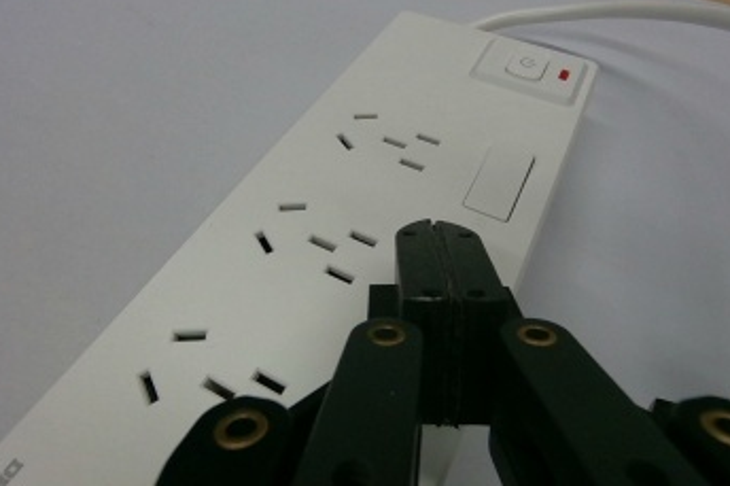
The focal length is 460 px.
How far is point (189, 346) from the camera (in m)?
0.11
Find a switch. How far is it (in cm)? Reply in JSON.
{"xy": [525, 66], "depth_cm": 16.8}
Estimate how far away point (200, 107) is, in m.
0.19
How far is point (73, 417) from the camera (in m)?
0.10
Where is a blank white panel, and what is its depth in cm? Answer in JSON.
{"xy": [499, 185], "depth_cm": 13.6}
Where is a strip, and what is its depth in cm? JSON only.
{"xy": [293, 240], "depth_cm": 12.4}
